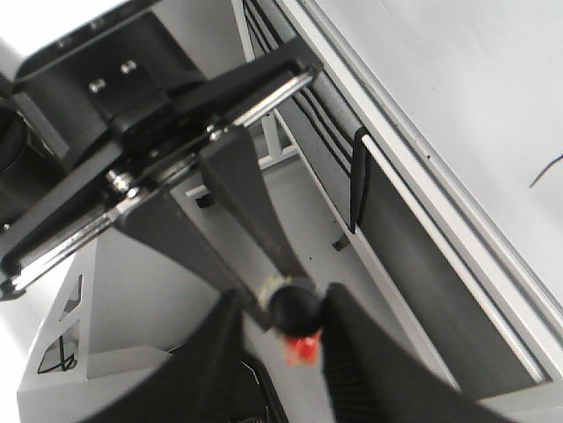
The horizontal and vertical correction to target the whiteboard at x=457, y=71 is 4 in right and 2 in up.
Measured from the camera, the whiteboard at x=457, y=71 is 11 in away.
